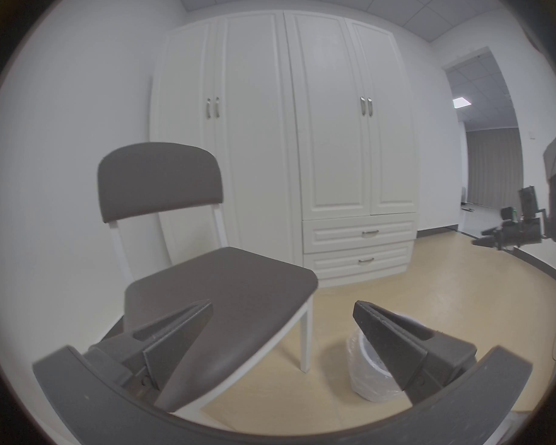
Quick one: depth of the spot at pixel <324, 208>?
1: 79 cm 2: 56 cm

1

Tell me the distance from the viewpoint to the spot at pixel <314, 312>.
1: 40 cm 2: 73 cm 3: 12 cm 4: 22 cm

2

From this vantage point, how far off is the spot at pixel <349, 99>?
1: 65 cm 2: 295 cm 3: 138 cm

1

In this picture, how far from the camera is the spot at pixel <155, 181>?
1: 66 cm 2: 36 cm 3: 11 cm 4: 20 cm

2

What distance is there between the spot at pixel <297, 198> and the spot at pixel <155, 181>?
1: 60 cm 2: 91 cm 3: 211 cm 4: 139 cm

1

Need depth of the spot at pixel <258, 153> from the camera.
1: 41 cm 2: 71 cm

2

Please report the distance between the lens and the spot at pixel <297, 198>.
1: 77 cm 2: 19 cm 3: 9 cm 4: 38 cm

1

